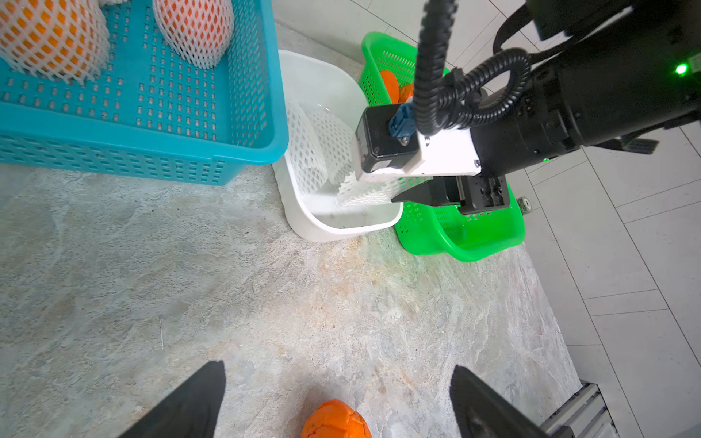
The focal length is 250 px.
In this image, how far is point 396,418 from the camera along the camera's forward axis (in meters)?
0.29

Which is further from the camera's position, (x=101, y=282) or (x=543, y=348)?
(x=543, y=348)

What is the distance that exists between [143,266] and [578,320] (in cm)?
86.4

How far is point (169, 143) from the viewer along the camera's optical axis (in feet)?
0.54

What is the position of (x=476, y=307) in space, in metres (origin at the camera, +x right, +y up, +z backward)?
(0.247, -0.131, -0.443)

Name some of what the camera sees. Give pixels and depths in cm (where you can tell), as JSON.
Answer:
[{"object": "fruit", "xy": [336, 419], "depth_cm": 21.1}, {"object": "blurred foam net", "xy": [364, 195]}]

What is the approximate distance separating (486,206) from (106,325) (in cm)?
31.6

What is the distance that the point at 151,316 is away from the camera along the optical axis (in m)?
0.21

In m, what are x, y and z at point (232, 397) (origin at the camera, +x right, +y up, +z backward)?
(-0.096, -0.140, -0.218)

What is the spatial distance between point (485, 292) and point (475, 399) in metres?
0.47

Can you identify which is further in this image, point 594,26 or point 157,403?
point 157,403

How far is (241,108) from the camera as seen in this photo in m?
0.28

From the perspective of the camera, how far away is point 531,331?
0.51 meters

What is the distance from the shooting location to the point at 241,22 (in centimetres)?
30.2

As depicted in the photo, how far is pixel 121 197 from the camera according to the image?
0.732 ft

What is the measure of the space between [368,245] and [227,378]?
225 mm

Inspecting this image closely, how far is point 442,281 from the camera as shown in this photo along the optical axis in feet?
1.38
